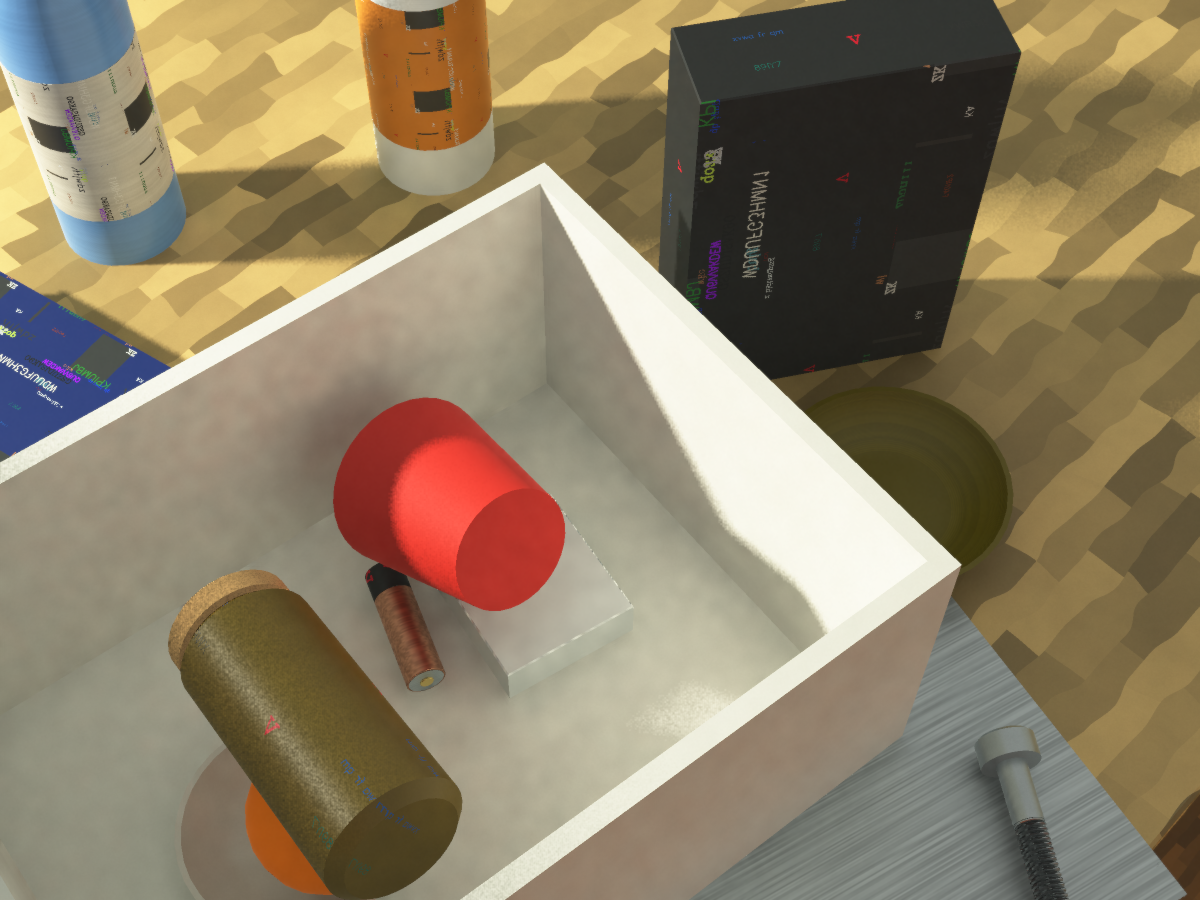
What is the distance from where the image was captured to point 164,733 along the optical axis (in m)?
0.87

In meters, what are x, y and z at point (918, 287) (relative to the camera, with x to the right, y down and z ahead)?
(0.179, -0.092, 0.966)

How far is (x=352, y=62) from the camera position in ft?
3.80

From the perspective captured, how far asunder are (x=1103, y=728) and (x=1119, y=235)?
34.4cm

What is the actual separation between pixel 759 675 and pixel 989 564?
14.7 centimetres

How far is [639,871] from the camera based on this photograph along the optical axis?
0.74 m

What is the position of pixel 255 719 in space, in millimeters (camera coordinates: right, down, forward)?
(-145, 113, 721)

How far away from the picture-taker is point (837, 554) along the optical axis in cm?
80.5

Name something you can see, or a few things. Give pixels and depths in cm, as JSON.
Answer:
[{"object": "cup", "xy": [447, 506], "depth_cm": 80.7}, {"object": "bolt", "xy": [1023, 803], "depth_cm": 83.2}]

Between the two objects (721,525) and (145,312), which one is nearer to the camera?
(721,525)

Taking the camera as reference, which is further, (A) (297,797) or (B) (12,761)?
(B) (12,761)

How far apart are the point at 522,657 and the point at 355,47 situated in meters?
0.50

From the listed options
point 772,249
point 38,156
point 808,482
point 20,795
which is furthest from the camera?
point 38,156

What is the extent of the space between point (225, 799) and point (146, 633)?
0.11m

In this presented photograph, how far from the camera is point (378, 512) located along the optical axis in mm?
833

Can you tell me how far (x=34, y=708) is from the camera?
2.885ft

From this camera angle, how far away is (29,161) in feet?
3.62

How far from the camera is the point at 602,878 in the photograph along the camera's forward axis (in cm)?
71.3
